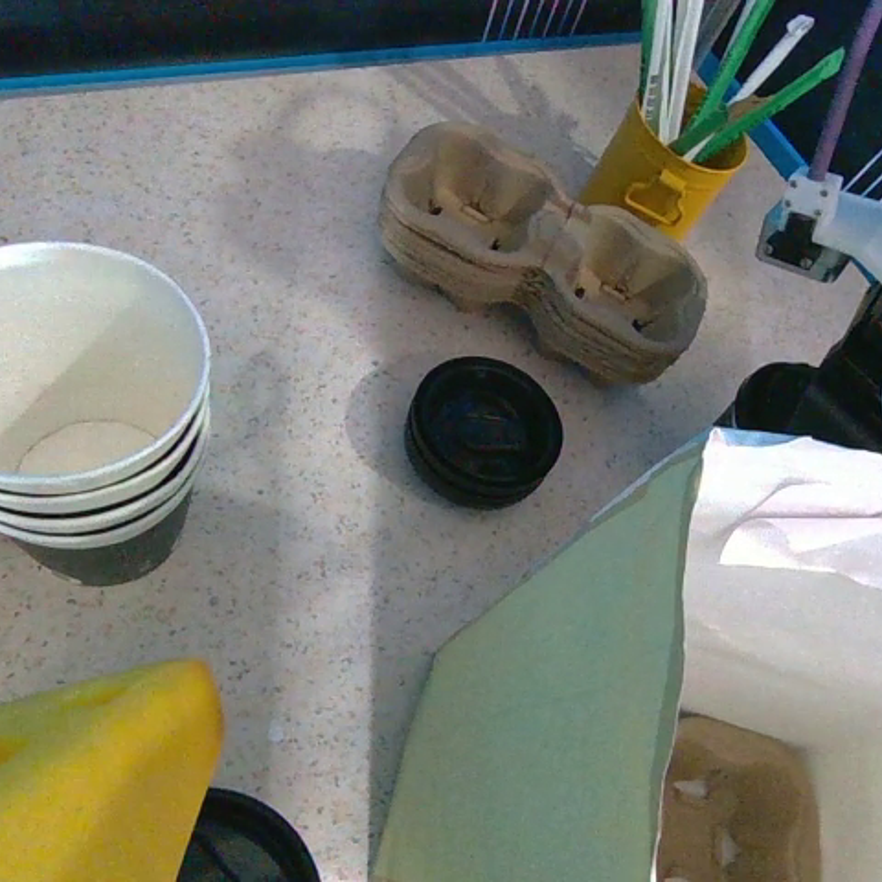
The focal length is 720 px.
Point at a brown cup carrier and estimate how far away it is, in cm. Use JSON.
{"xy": [476, 188], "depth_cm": 48.4}
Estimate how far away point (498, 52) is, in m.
0.656
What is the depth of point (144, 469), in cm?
23.3
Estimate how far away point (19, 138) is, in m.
0.431
